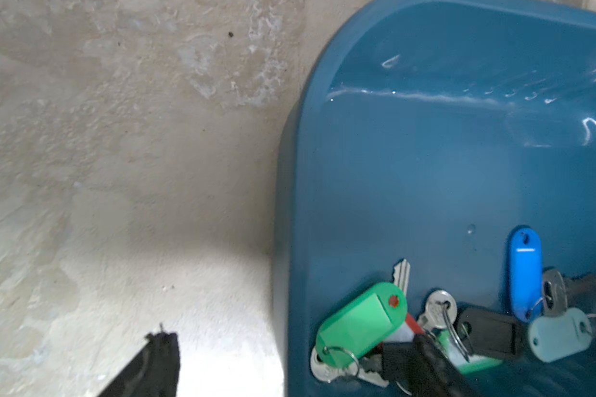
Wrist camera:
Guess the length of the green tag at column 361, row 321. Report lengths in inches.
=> about 1.9 inches
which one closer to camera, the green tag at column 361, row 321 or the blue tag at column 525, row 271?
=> the green tag
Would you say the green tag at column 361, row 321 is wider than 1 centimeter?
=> yes
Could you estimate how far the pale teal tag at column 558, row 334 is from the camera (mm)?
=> about 183 millimeters
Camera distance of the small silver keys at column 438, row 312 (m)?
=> about 0.165 meters
